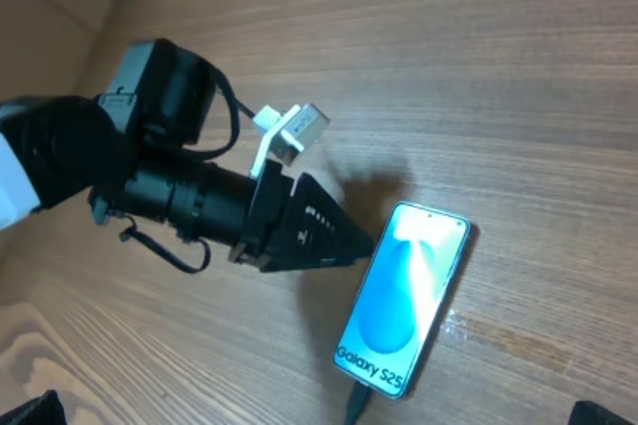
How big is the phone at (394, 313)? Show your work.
Real size ~ 14.4 cm
Opposite edges: (366, 383), (435, 211)
Apparent size = sqrt((435 - 366)**2 + (383 - 211)**2) = 185 px
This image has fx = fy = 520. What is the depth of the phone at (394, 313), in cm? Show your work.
Depth = focal length * real size / apparent size = 520 * 14.4 / 185 = 40.5 cm
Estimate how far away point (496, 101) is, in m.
0.417
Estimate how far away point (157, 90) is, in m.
0.358
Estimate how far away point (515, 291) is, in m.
0.365
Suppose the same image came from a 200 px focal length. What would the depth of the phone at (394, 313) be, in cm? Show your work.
Depth = focal length * real size / apparent size = 200 * 14.4 / 185 = 15.6 cm
